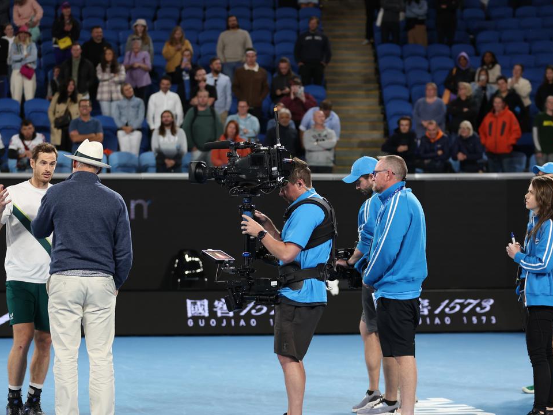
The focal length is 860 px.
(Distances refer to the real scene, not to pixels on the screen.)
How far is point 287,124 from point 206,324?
321 centimetres

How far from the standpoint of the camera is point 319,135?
12811 millimetres

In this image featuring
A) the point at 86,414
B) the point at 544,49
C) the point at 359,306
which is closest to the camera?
the point at 86,414

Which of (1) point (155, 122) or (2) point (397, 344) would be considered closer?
(2) point (397, 344)

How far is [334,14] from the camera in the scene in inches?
774

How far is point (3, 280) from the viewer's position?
39.2 ft

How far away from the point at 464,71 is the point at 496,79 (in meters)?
0.61

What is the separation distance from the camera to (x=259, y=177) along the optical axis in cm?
592

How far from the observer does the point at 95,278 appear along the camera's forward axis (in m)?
5.86

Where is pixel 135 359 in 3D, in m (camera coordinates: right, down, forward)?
(-1.68, 1.81, 10.22)

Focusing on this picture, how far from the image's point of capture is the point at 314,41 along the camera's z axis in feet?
52.4

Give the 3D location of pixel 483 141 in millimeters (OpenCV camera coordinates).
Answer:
(3270, -1042, 13505)

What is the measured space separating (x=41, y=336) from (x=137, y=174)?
18.3 feet

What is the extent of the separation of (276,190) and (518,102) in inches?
207

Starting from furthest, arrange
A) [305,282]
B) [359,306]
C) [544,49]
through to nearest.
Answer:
[544,49], [359,306], [305,282]

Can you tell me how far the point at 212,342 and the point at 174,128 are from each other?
321 cm

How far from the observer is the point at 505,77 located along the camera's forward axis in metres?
16.4

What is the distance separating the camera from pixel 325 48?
16064mm

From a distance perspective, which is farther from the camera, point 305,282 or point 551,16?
point 551,16

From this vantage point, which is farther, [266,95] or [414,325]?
[266,95]

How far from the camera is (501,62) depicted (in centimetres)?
1744

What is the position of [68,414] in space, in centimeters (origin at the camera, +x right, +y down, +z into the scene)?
(-141, 141, 587)

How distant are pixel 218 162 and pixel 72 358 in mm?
6266
